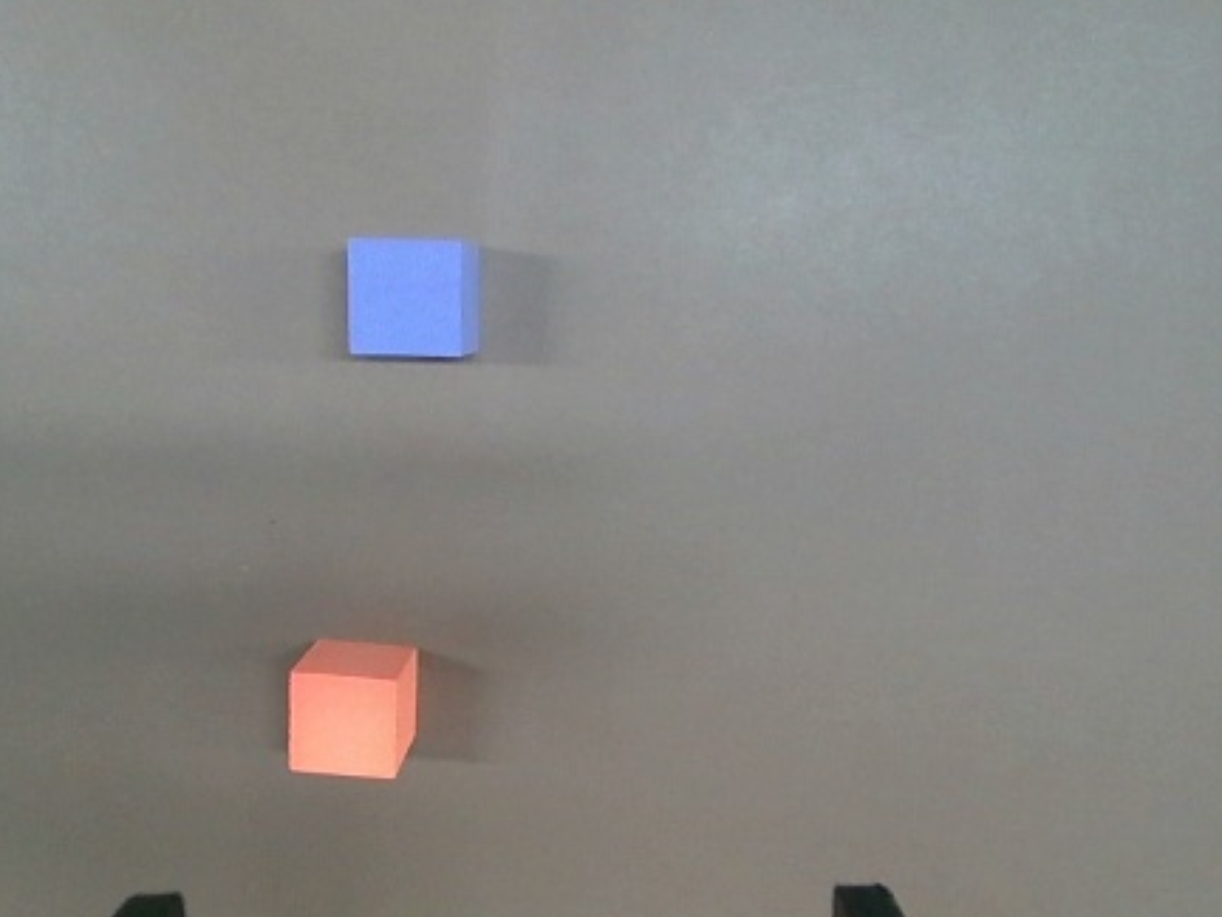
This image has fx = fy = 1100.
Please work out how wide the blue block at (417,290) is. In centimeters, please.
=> Approximately 6.7 cm.
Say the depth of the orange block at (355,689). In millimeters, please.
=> Approximately 616 mm.
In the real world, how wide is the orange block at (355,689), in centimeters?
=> Approximately 7.0 cm.
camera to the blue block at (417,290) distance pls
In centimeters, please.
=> Approximately 56.6 cm.
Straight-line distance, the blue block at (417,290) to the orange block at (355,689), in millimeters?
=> Approximately 224 mm.
